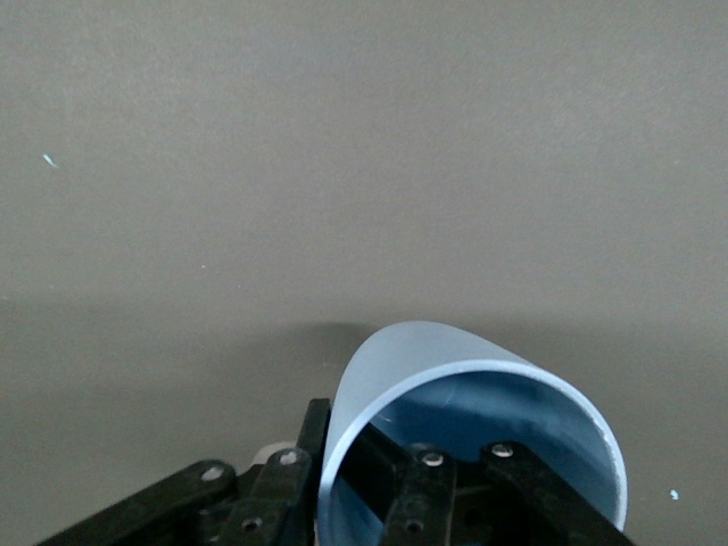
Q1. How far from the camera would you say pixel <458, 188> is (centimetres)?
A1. I'd estimate 24.3 cm.

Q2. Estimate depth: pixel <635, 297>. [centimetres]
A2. I'd estimate 26.0 cm.

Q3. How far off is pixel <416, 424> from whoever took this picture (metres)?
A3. About 0.219 m from the camera.

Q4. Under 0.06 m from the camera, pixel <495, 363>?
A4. no

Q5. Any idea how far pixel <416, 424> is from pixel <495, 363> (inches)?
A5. Somewhere around 4.3 in.

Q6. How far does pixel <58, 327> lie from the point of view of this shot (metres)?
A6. Pixel <58, 327> sits about 0.239 m away.

